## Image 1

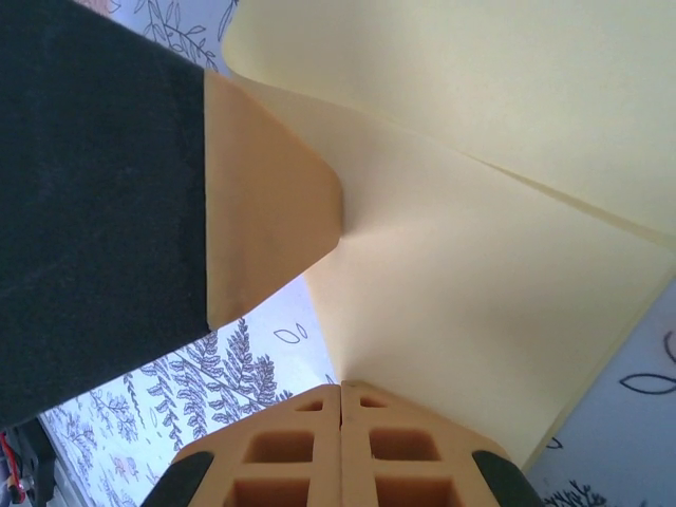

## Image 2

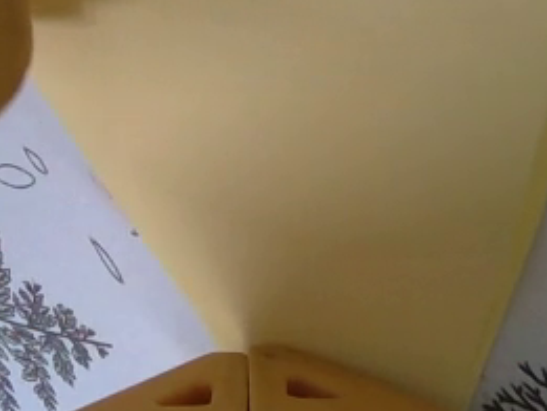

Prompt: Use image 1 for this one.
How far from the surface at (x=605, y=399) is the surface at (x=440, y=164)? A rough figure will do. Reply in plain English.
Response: Around 5 centimetres.

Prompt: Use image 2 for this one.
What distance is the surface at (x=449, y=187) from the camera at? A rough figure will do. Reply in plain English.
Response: I'd estimate 7 centimetres.

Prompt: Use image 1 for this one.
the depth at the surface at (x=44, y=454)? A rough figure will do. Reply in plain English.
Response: 28 centimetres.

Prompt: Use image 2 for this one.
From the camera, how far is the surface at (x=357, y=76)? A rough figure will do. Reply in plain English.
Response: I'd estimate 7 centimetres.

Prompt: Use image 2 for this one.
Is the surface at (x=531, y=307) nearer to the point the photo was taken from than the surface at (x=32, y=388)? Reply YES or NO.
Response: YES.

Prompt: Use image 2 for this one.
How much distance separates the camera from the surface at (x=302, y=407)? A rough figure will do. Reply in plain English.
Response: It's about 8 centimetres away.

